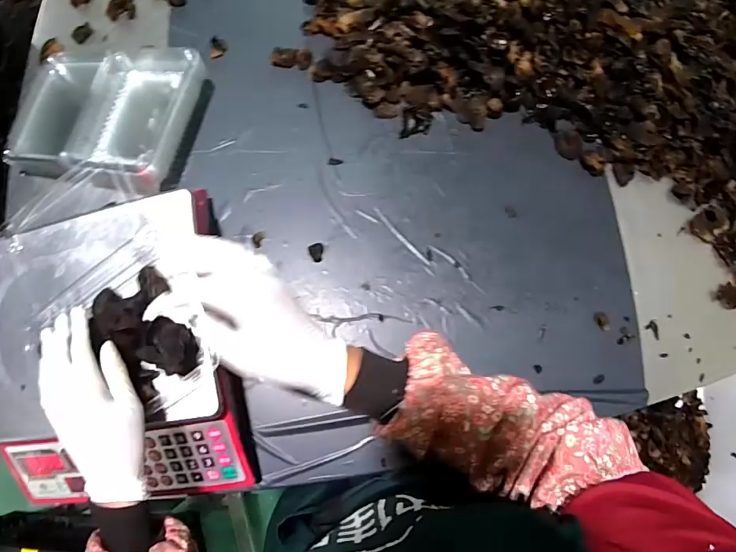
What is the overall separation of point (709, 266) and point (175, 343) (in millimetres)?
687

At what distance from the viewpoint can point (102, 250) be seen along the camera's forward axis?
0.410 metres

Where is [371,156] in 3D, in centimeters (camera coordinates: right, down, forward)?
(0.4, -14.4, 56.6)

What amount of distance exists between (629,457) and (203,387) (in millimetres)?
361

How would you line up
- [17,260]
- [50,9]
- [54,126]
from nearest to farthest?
1. [17,260]
2. [54,126]
3. [50,9]

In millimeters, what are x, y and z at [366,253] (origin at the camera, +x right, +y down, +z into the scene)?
(-2, -25, 543)

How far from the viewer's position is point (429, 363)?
0.339 m

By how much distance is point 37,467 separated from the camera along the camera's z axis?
41.3 centimetres

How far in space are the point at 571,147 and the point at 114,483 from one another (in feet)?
2.050

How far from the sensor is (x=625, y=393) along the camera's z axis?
0.529m

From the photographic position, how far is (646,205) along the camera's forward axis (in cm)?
58.2

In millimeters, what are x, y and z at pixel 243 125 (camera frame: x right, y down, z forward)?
(-154, -189, 565)

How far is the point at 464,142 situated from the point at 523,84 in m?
0.115

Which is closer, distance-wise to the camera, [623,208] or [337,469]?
[337,469]

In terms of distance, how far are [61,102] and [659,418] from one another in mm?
1249

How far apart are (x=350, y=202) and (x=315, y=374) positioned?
10.45 inches

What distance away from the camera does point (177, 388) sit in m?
0.398

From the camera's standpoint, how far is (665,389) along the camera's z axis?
0.532 meters

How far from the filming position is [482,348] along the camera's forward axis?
1.736 feet

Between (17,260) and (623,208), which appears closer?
(17,260)

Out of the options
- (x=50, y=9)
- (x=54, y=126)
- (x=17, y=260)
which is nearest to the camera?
(x=17, y=260)

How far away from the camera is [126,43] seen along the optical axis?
1.890ft
